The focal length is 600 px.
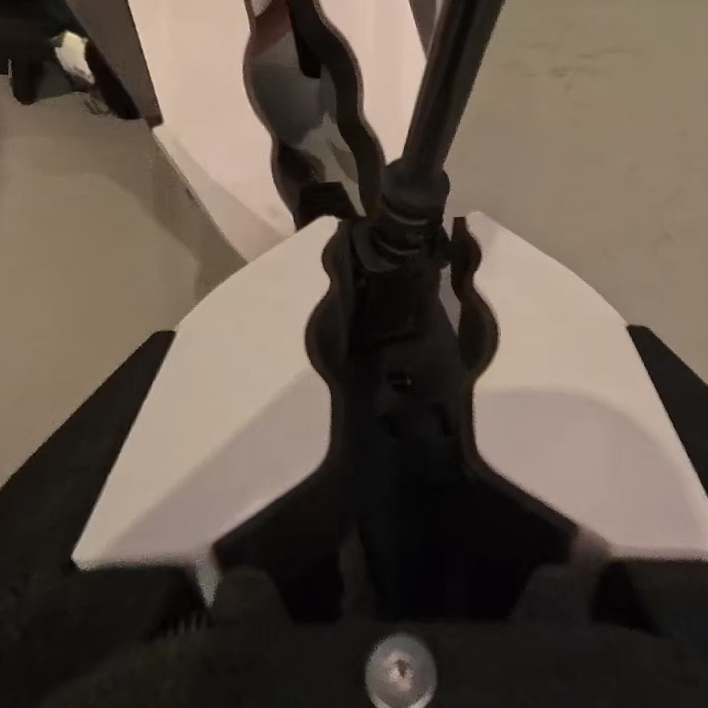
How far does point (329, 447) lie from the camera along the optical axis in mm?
79

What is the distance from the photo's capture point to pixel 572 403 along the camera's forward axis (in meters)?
0.08

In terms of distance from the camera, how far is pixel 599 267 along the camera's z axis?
0.649 ft

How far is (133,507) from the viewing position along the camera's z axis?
7.5 cm

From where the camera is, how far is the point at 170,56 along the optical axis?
13.8 centimetres

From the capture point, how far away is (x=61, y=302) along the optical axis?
21.1 cm

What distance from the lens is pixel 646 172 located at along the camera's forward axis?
0.696ft

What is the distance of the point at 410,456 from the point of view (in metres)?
0.18

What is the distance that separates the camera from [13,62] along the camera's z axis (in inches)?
9.46
